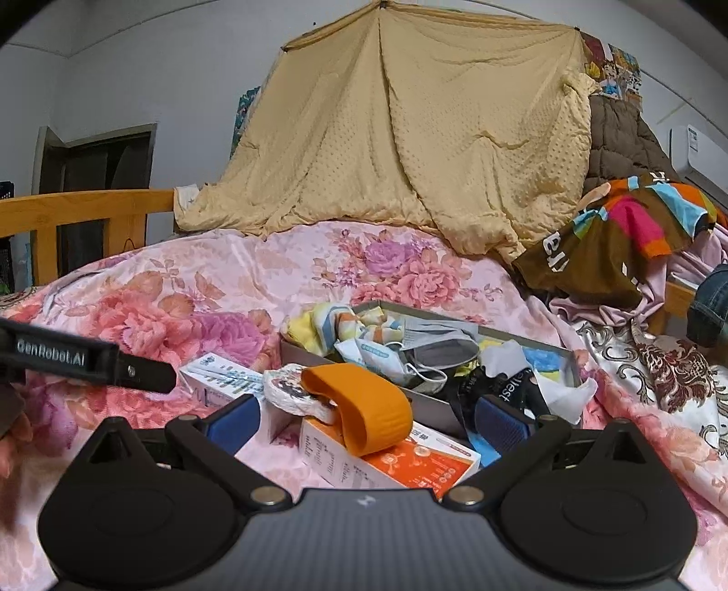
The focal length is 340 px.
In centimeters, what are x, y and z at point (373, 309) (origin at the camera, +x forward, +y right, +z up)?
(58.7, 1.0, 1.1)

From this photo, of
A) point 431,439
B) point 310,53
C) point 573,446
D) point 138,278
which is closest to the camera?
point 573,446

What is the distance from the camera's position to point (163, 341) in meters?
0.325

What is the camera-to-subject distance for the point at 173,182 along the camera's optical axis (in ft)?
4.247

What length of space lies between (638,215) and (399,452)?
657mm

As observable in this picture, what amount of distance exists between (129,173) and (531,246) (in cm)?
181.8

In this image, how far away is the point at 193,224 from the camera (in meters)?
0.706

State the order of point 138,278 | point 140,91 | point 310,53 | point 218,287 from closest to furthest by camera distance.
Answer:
point 138,278 → point 218,287 → point 310,53 → point 140,91

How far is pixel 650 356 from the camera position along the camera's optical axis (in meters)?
0.352

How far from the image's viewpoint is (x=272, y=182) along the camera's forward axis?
3.183ft

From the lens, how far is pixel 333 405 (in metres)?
0.258

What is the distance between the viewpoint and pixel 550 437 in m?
0.075

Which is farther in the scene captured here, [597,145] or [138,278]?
[597,145]

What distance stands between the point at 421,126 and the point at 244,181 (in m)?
0.607

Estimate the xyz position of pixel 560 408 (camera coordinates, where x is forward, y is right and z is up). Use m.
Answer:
(0.288, 0.192, -0.093)

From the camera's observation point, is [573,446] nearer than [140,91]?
Yes

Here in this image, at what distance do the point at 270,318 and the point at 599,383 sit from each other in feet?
1.553

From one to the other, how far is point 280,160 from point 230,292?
27.74 inches

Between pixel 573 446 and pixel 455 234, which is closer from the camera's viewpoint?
pixel 573 446

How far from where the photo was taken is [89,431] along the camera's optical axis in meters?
0.189

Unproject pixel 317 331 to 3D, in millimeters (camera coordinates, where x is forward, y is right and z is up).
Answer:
(406, -61, -19)

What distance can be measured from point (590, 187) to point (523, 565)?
94.7 centimetres

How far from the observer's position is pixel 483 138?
3.215 ft
